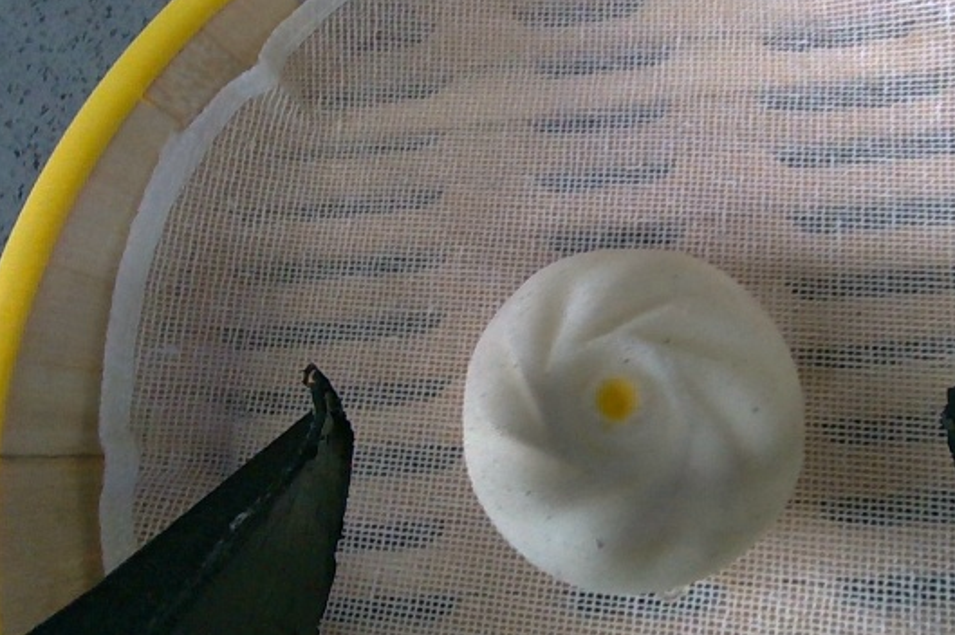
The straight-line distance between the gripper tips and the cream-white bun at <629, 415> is 0.001 m.
